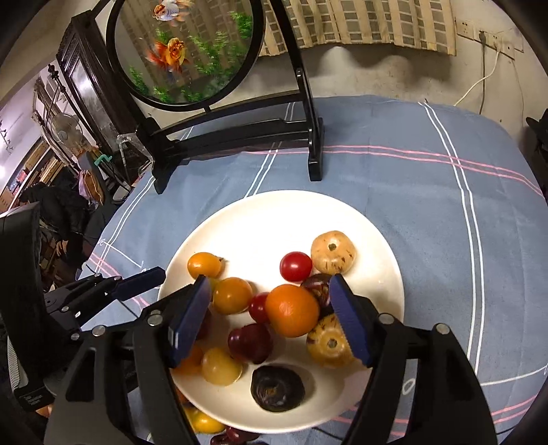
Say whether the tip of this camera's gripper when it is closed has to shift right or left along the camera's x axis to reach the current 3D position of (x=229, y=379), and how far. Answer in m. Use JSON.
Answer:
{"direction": "left", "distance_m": 0.038}

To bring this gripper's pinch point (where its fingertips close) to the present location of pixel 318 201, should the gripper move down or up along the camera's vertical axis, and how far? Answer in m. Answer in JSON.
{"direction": "up", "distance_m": 0.061}

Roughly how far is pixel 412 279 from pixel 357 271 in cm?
6.0

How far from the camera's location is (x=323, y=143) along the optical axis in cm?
32.3

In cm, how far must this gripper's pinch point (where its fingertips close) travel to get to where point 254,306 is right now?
6.3

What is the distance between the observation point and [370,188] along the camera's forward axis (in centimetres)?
24.5

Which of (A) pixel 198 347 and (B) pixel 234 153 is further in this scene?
(B) pixel 234 153

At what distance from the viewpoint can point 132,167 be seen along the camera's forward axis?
1.313 metres

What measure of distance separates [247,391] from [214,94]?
1.294 ft

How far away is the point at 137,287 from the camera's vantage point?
153 millimetres

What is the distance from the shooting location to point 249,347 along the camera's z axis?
15.0 cm

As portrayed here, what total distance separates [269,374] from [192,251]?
17.2 cm

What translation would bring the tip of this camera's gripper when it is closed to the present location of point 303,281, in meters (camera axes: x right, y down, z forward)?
(0.028, 0.016, 0.055)

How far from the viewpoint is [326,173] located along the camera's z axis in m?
0.290

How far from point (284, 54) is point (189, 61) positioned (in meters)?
0.666

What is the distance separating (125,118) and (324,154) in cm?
146.0

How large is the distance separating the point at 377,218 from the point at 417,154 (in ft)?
0.429

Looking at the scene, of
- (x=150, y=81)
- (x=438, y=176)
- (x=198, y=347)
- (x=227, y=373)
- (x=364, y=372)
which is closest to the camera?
(x=364, y=372)

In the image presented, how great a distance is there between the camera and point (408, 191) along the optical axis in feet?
0.716

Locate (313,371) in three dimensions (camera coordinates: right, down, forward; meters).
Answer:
(0.037, 0.129, 0.148)

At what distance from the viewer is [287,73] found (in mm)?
756

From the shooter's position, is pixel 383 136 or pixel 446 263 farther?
pixel 383 136

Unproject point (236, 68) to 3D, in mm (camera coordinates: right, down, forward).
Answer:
(-51, -225, 242)

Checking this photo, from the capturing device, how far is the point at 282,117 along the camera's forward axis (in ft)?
1.386

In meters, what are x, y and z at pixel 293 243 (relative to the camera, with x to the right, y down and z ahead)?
(0.025, 0.022, 0.232)

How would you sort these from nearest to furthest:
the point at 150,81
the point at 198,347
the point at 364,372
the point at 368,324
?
the point at 368,324
the point at 364,372
the point at 198,347
the point at 150,81
